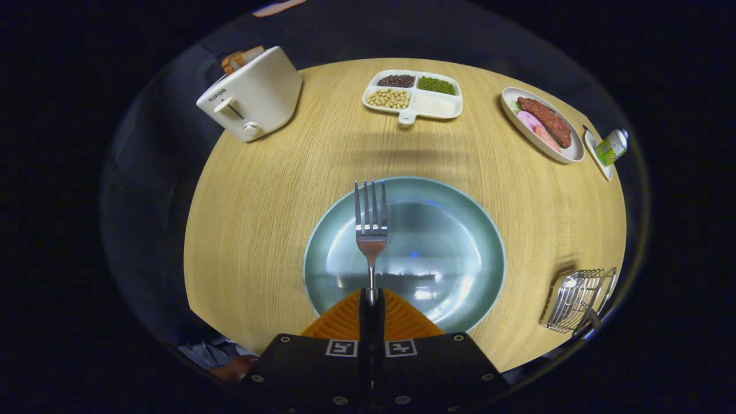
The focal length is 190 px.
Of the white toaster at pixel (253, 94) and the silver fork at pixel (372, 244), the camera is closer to the silver fork.
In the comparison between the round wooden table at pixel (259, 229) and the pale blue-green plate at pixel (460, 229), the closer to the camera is the pale blue-green plate.
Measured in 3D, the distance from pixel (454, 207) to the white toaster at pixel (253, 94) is 34 centimeters.
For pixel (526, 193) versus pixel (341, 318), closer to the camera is pixel (341, 318).
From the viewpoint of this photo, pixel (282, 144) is 28 centimeters away.
